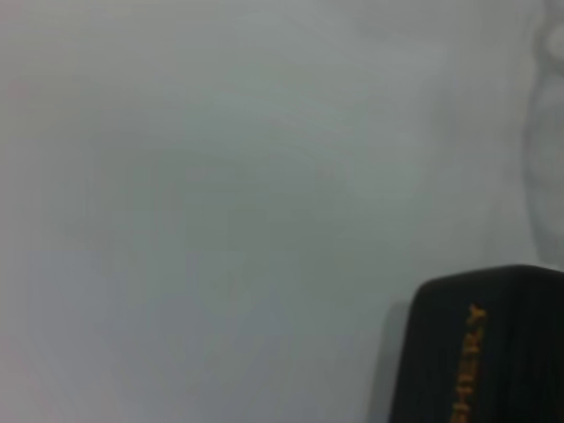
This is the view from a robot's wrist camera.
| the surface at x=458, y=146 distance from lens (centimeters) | 23.6 |
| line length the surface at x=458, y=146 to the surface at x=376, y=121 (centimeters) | 2.5 |
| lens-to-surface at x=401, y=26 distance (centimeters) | 24.9 |
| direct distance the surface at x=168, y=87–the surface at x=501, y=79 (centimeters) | 10.4 |
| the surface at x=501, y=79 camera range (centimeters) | 23.9 |
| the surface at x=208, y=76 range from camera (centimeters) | 26.1 |
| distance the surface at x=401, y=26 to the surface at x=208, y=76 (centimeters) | 6.3 |
